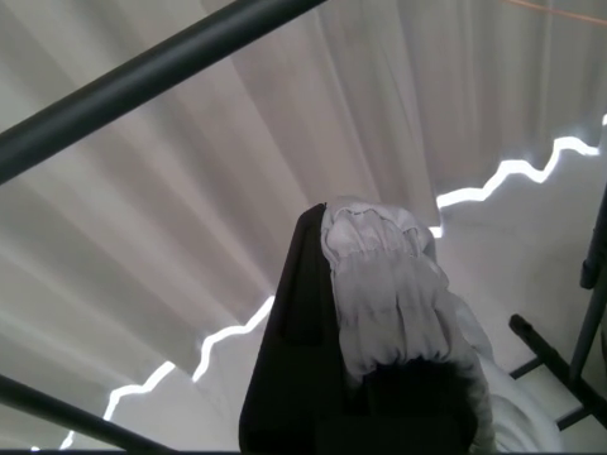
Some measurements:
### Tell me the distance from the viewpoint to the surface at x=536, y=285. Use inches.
47.6 inches

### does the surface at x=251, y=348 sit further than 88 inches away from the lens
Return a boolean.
false

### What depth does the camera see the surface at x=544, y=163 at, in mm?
1444 millimetres

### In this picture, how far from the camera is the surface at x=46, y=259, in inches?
39.2 inches

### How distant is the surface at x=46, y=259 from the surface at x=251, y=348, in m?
0.685 metres

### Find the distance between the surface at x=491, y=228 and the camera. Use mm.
1376 millimetres

